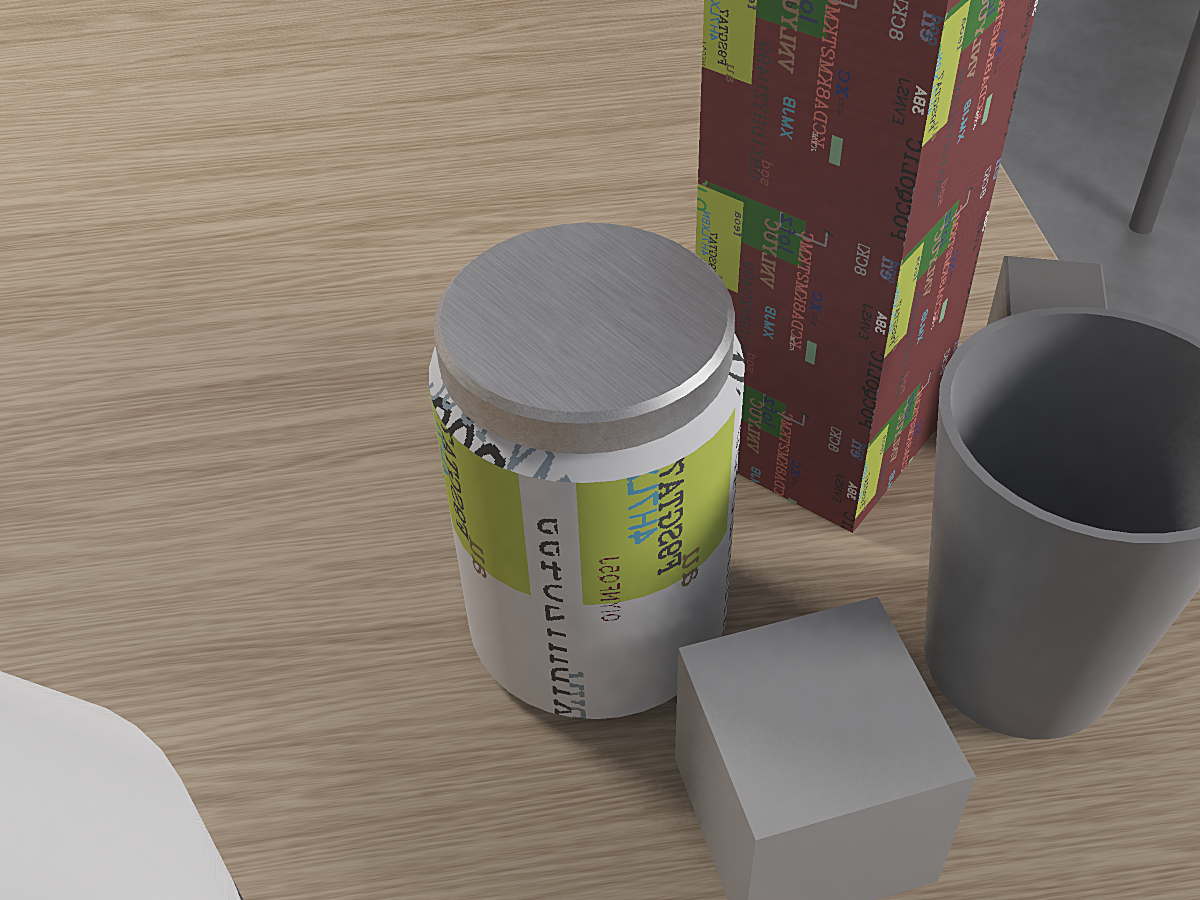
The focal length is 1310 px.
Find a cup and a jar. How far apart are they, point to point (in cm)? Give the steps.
Cup: at (1080, 456), depth: about 41.1 cm
Jar: at (589, 460), depth: about 33.4 cm
Offset in the image plane: about 15.3 cm
Depth offset = 41.1 - 33.4 = 7.7 cm
Distance = sqrt(offset in the image plane^2 + depth offset^2) = sqrt(15.3^2 + 7.7^2) = 17.1 cm
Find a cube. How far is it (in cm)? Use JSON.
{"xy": [818, 759], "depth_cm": 34.3}
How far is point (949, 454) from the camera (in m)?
0.351
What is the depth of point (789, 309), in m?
0.423
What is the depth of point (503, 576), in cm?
37.6
